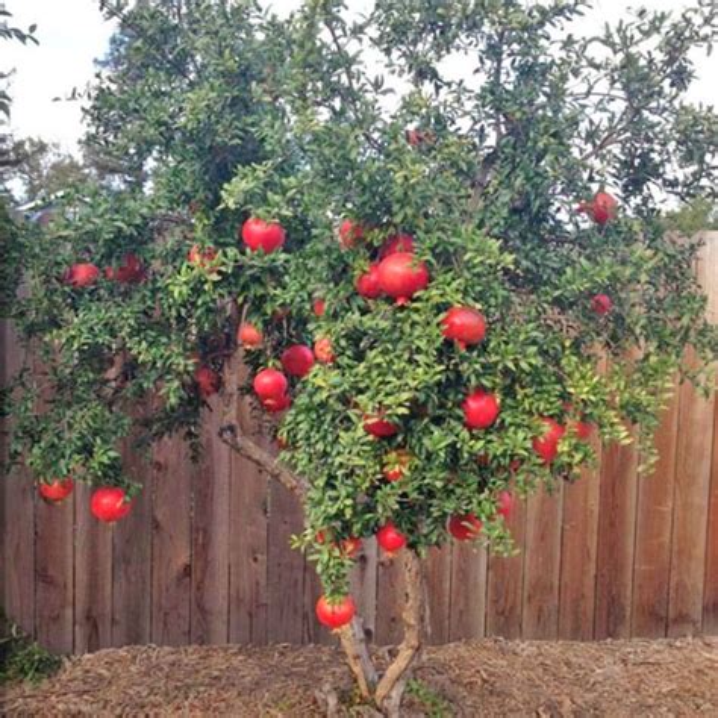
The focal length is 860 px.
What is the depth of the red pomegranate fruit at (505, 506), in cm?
187.6
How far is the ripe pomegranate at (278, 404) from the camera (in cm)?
203.9
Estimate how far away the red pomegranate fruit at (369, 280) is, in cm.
172.0
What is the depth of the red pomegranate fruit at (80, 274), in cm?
201.8
